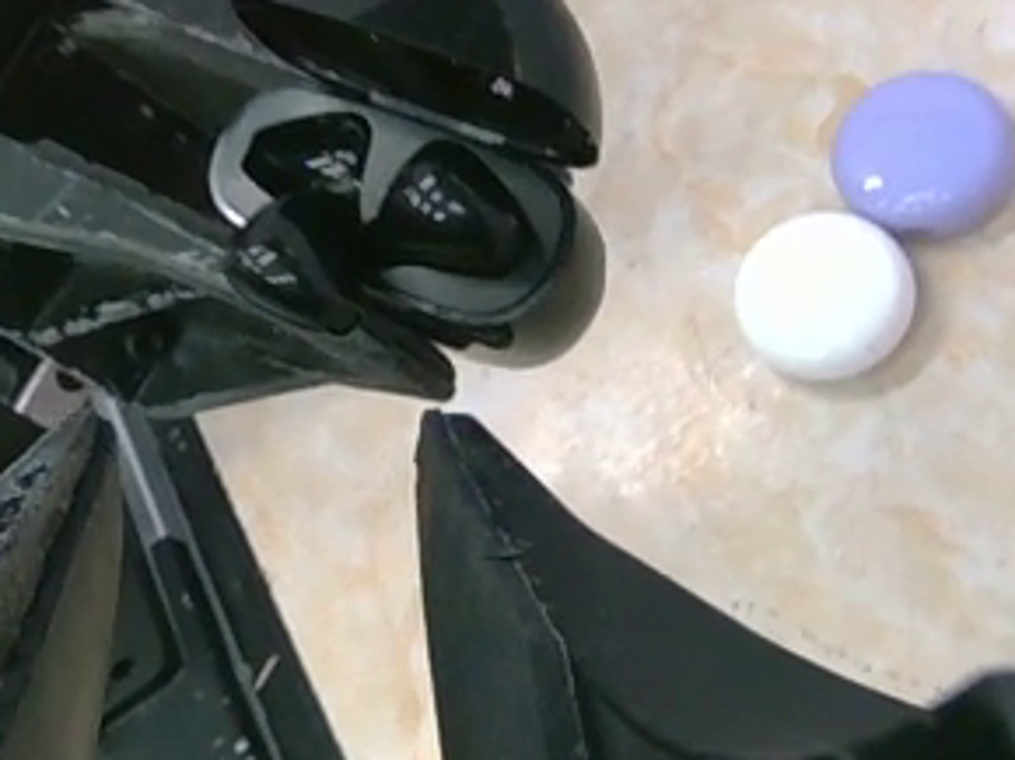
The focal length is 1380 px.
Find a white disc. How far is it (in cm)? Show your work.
Pixel: (827, 288)
Edge pixels: (736, 295), (915, 295)
Apparent size = 915 − 736 = 179 px
Physical size ≈ 4.7 cm
Distance from the camera = focal length × physical size / apparent size = 1380 × 4.7 / 179 = 36.2 cm
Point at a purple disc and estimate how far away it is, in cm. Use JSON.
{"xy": [929, 152], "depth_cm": 38.1}
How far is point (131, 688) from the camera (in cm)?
46.9
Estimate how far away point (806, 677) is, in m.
0.078
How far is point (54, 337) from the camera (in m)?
0.211
